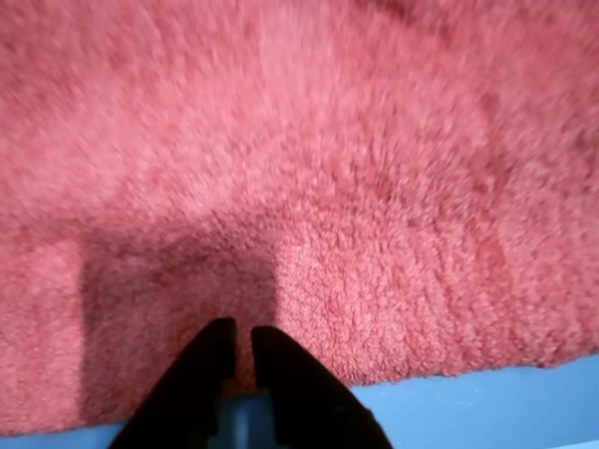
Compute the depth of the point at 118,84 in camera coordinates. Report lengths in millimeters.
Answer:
About 84 mm from the camera.
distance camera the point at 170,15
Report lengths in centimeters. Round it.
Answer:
8 cm.
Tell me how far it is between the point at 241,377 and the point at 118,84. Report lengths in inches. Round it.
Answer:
My estimate is 3 in.
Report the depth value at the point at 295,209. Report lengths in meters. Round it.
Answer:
0.08 m, roughly.
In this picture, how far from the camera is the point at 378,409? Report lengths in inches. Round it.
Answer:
Around 4 in.
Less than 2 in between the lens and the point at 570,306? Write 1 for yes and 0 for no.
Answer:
0
